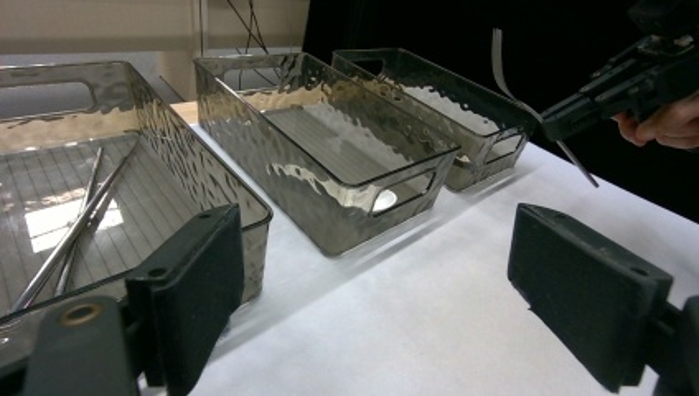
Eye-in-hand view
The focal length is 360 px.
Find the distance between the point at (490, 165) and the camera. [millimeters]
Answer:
approx. 436 millimetres
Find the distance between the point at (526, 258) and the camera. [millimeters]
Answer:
approx. 90 millimetres
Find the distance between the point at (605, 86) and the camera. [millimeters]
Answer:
approx. 318 millimetres
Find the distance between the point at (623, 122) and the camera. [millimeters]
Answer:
approx. 320 millimetres
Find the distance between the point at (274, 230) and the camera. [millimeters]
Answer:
approx. 313 millimetres
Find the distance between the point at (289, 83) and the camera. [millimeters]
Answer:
approx. 485 millimetres
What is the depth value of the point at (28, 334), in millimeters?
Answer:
approx. 141 millimetres
